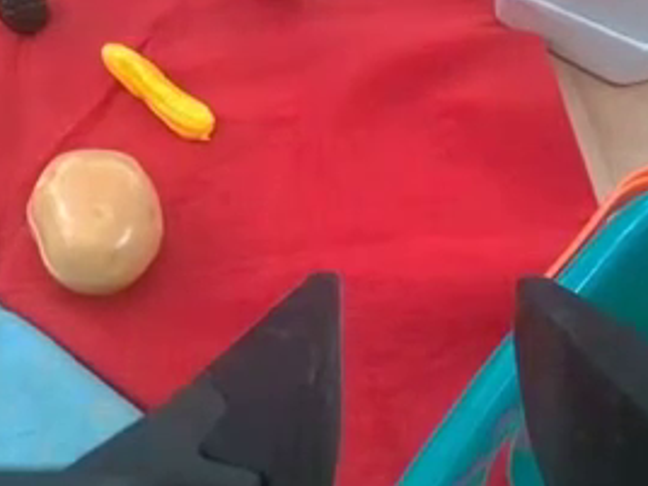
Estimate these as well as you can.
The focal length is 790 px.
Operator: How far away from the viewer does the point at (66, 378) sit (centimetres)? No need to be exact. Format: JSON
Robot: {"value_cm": 26}
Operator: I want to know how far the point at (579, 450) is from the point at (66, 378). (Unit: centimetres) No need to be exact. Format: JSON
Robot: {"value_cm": 20}
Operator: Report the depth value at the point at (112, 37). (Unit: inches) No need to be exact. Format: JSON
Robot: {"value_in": 14}
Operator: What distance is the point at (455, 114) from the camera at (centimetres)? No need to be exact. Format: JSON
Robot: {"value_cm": 32}
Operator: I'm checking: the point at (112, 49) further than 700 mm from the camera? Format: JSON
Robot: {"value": false}
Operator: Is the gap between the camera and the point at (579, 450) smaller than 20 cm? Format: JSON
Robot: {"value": true}
